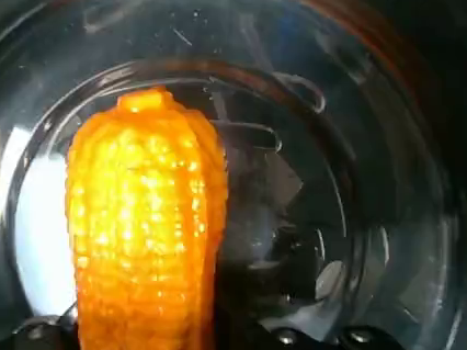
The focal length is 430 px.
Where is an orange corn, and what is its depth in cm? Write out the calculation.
Pixel: (147, 176)
Edges: (71, 246), (217, 246)
Span in pixels = 217 - 71 = 146 px
Physical span: about 3.7 cm
Depth = focal length * physical span / span in pixels = 430 * 3.7 / 146 = 10.9 cm
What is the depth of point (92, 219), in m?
0.102
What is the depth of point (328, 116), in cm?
15.2
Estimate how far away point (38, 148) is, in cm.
16.1
